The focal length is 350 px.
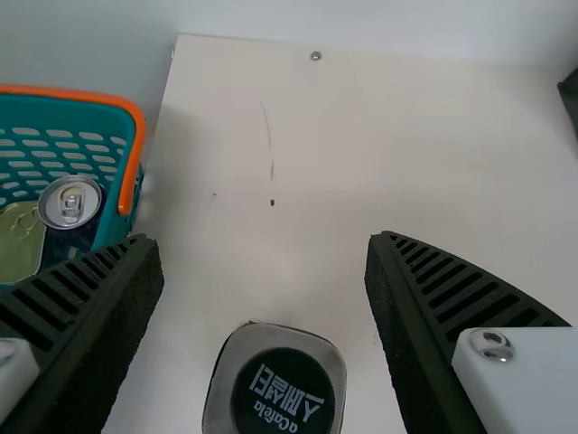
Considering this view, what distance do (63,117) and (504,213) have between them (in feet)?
1.503

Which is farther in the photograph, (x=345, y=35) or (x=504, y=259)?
(x=345, y=35)

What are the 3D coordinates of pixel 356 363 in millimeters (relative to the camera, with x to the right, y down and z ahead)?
(56, 126, 291)

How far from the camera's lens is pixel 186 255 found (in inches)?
12.58

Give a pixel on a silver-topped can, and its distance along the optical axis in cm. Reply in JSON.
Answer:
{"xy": [71, 202], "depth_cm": 31.7}

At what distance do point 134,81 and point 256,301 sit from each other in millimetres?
377

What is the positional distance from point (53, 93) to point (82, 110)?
0.030m

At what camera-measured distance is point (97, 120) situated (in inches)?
13.62

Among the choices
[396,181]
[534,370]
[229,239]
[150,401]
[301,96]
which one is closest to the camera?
[534,370]

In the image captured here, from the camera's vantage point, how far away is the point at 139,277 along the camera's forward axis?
101 millimetres

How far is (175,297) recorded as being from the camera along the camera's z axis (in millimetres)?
303

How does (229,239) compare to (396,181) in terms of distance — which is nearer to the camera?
(229,239)

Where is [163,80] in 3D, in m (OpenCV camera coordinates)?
(-0.178, -0.185, 0.495)

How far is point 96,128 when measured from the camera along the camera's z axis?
0.357 m

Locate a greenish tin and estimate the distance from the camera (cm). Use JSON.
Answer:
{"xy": [21, 245], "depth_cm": 40.0}

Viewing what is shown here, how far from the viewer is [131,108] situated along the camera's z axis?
12.50 inches

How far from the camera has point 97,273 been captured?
97 mm

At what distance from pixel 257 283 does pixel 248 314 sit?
2.8 cm

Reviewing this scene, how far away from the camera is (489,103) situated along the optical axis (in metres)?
0.426
